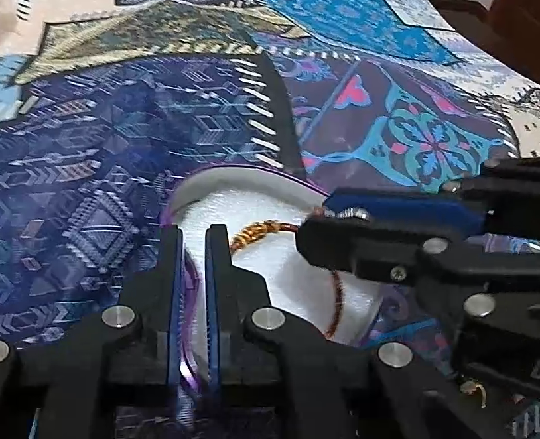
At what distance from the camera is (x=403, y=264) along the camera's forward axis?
0.114 metres

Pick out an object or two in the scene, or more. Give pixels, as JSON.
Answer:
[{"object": "brown braided cord bracelet", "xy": [263, 231]}]

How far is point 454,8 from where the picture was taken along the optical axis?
1.839 metres

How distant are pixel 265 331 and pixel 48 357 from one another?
4.4cm

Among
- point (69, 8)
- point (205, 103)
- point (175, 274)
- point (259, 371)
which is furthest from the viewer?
point (69, 8)

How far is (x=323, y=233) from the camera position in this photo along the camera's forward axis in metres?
0.133

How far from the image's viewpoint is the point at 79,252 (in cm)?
15.4

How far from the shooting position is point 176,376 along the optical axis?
0.075 meters

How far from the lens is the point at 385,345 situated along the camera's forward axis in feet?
0.257

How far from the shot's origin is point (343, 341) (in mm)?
159

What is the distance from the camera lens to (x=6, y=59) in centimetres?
24.2

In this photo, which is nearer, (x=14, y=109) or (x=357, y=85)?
(x=14, y=109)

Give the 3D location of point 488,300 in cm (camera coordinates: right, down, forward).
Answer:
(5.2, 2.1, 8.5)

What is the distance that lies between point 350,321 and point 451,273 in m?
0.072

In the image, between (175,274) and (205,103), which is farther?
(205,103)

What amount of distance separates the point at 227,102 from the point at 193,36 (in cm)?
8.4

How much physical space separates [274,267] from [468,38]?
2.048 m

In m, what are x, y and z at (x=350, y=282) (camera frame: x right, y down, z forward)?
(0.034, 0.027, 0.169)
